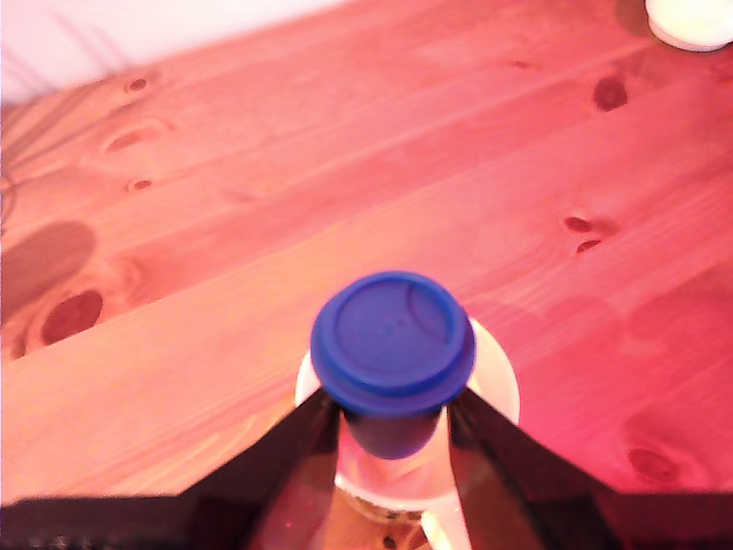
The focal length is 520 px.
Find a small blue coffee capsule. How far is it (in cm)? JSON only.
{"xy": [393, 346], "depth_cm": 9.5}
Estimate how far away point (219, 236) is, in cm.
33.1
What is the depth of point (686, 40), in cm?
42.5
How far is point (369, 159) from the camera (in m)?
0.368
